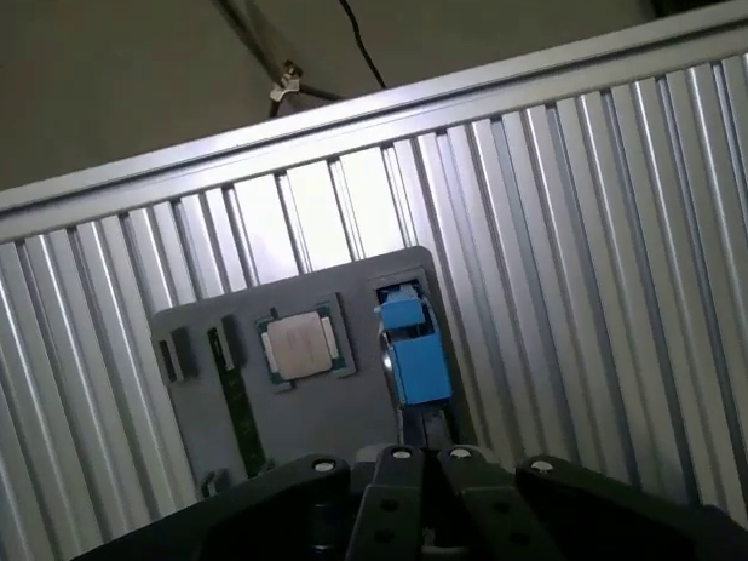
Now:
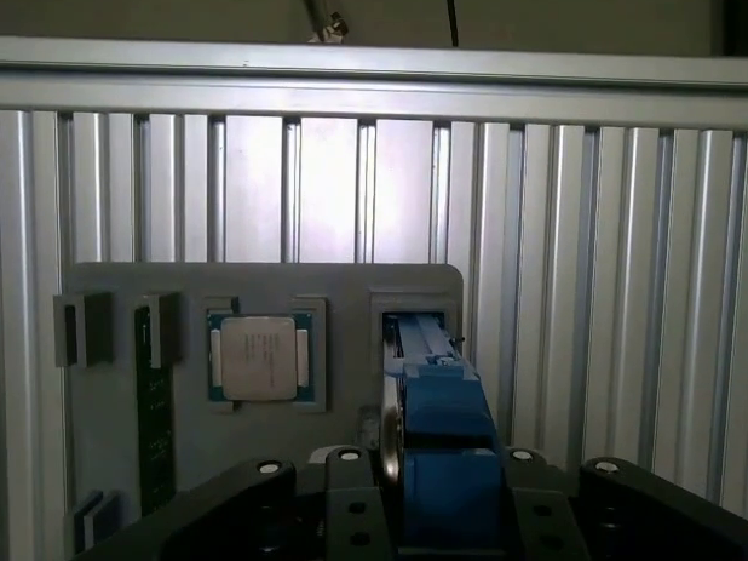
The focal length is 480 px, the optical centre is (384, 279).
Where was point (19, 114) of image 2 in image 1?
[92, 223]
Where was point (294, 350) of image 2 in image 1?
[323, 334]
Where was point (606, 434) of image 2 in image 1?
[571, 338]
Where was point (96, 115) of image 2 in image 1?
[144, 209]
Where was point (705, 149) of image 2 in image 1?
[584, 108]
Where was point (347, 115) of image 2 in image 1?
[317, 159]
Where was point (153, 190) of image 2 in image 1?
[196, 248]
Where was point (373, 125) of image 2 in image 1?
[338, 160]
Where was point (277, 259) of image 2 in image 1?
[296, 273]
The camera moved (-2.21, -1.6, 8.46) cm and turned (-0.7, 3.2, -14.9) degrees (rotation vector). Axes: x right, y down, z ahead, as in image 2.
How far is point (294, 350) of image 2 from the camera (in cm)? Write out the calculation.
In image 1: (323, 334)
Lens distortion: small
Without the rotation = (323, 334) rotated by (0.7, -3.2, 14.9) degrees = (284, 307)
Disparity in y = 307 - 350 = -43 px
Pixels from centre = 307 - 279 = 28 px
Depth = (focal length * move down - pixels from centre * move ahead) / disparity = (480 * (-1.6) - 28 * 8.46) / (-43) = (-768 - 236.88) / (-43) = -1004.88 / (-43) = 23.4 cm
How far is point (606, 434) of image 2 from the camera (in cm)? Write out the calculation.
In image 1: (571, 338)
Lens distortion: small
Without the rotation = (571, 338) rotated by (0.7, -3.2, 14.9) degrees = (521, 373)
Disparity in x = 521 - 606 = -85 px
Pixels from centre = 521 - 384 = 137 px
Depth = (focal length * move right - pixels from centre * move ahead) / disparity = (480 * (-2.21) - 137 * 8.46) / (-85) = (-1060.8 - 1159.02) / (-85) = -2219.82 / (-85) = 26.1 cm
